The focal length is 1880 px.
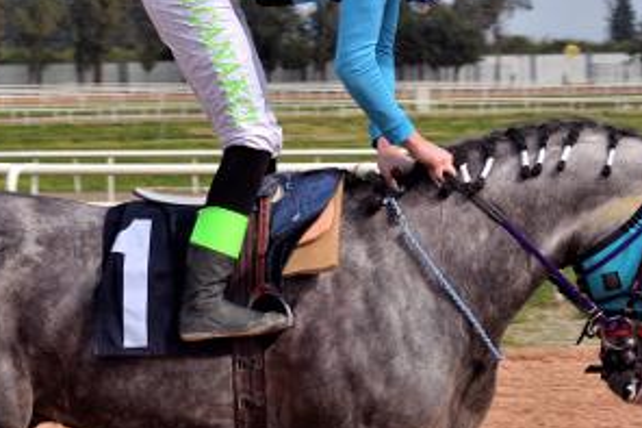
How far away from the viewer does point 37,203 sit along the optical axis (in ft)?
14.7

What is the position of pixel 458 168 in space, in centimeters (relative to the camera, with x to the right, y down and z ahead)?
(31, -10, 427)

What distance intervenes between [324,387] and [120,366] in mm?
479

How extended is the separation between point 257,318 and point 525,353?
5278mm

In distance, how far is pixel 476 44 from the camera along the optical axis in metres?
55.8

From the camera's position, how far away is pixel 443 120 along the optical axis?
31.4m

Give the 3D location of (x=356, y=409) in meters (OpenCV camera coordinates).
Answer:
(0.08, 0.42, 4.03)

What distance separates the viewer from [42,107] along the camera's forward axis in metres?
35.9

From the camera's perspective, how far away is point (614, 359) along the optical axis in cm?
424

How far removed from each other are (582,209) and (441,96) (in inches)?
1326

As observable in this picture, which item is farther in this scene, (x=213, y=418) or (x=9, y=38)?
(x=9, y=38)

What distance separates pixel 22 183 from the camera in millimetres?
19223

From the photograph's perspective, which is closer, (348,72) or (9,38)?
(348,72)

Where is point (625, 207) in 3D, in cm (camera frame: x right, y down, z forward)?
(68, -1, 425)

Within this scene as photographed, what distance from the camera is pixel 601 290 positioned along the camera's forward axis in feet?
14.1

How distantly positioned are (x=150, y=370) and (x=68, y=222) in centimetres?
44

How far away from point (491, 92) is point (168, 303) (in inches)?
1356

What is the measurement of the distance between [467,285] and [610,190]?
0.40 m

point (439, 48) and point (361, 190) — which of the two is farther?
point (439, 48)

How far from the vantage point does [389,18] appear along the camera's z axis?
13.8ft

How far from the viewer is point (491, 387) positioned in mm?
4223
